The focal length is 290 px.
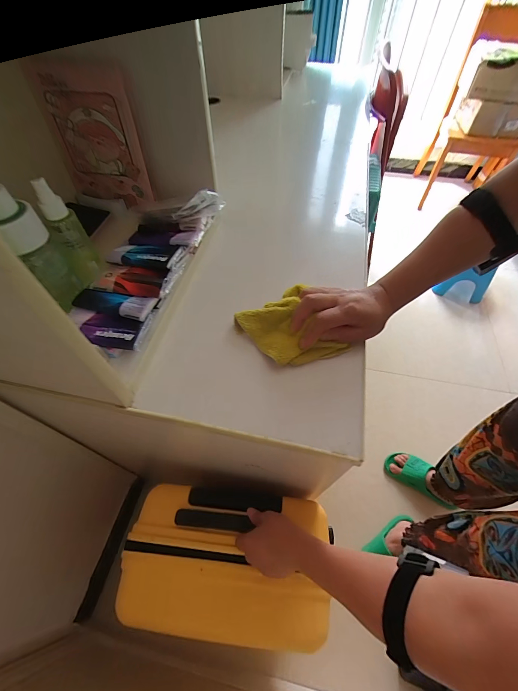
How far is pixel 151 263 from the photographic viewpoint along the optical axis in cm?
43.2

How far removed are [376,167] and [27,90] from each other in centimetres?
92.7

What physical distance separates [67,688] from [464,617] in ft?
2.369

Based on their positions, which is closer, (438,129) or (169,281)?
(169,281)

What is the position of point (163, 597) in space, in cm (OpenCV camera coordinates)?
(-15.0, 39.4, 46.1)

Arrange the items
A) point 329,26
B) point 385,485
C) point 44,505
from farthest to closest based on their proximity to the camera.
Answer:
point 329,26 → point 385,485 → point 44,505

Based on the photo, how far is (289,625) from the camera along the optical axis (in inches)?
17.62

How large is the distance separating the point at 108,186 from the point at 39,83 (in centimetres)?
14.4

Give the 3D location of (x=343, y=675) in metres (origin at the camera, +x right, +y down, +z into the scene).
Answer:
(0.225, 0.882, 0.788)

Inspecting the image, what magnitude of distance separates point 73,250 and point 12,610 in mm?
782

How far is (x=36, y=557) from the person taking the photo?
0.691 meters

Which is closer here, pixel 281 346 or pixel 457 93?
pixel 281 346

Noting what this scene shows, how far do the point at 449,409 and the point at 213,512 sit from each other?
109.6cm

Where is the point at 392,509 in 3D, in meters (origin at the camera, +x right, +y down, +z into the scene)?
(0.472, 0.577, 1.039)

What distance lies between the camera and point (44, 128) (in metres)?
0.460

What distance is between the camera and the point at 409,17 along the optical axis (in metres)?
1.724

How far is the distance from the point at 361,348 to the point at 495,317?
1581mm

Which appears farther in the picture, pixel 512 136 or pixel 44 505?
pixel 512 136

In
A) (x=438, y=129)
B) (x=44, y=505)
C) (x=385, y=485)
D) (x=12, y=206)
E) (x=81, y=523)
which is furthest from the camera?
(x=438, y=129)

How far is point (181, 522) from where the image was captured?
51.6 cm

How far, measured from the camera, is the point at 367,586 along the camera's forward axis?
306 mm

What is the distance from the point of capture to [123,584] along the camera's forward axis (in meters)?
0.470

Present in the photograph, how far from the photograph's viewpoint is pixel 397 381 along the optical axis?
1.297m
